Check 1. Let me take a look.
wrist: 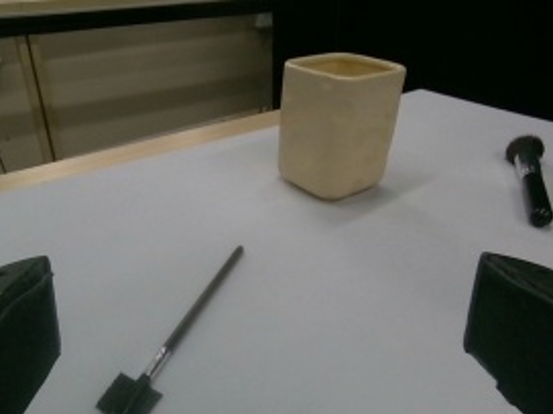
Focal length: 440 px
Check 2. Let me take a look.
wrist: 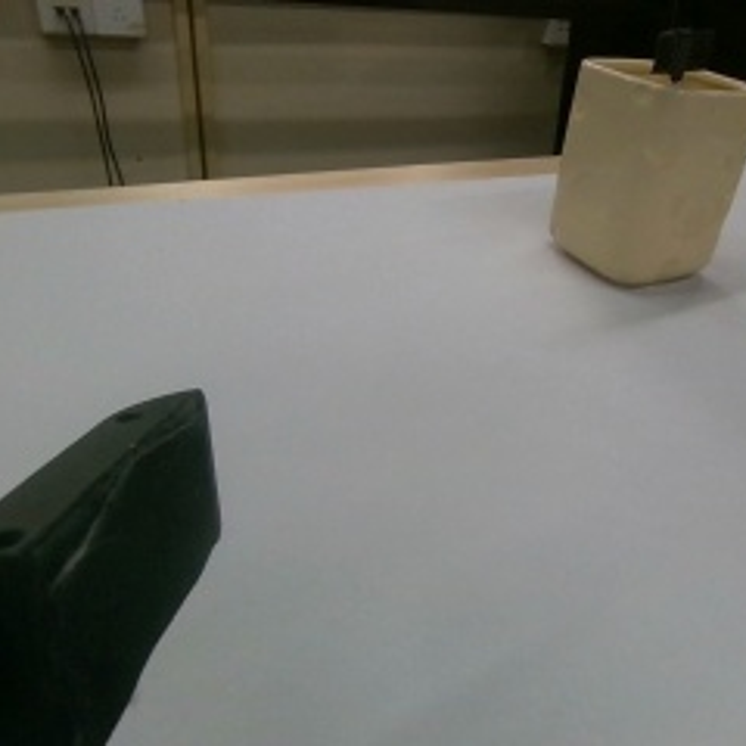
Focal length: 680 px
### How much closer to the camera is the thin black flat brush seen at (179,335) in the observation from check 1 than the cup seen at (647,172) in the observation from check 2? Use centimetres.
8.5

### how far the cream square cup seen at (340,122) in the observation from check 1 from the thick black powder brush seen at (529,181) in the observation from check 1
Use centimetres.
19.7

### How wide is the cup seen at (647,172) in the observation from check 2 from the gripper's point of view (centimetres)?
9.6

